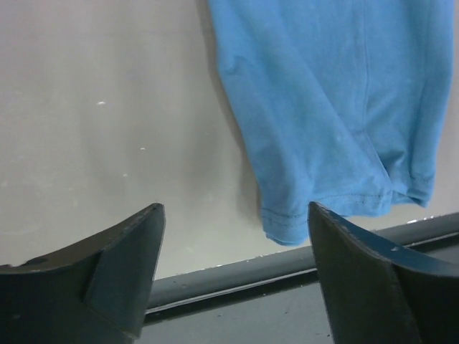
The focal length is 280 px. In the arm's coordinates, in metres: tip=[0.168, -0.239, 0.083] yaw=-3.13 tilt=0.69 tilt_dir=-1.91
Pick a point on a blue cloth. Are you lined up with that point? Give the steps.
Blue cloth: pixel (337, 84)
Going straight down, the gripper lands at: (210, 176)
Offset right in the image ~ 0.095 m
Offset up in the image ~ 0.068 m
Image right, in the arm's axes = (cos(yaw), sin(yaw)) = (cos(-3.13), sin(-3.13)) = (-1.000, -0.012)
Image up, in the arm's axes = (-sin(yaw), cos(yaw)) = (0.012, -1.000)
Move = offset right * image right + offset up * image up = 0.095 * (-1.000, -0.012) + 0.068 * (0.012, -1.000) = (-0.094, -0.069) m
Target = tip + move = (0.168, -0.239) + (-0.094, -0.069) = (0.074, -0.308) m
Length of the move = sqrt((-0.094)**2 + (-0.069)**2) = 0.117 m
Lined up (within 0.02 m)? 0.117 >= 0.02, so no
